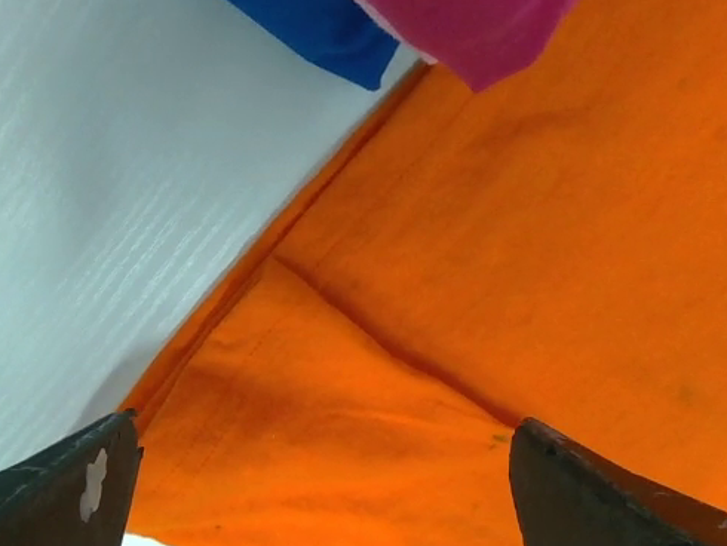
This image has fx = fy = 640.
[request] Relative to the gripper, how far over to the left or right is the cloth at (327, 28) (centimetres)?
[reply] right: 0.2 cm
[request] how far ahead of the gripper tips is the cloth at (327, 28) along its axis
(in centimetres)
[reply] 8.5 cm
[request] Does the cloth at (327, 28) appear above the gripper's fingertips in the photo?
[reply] yes
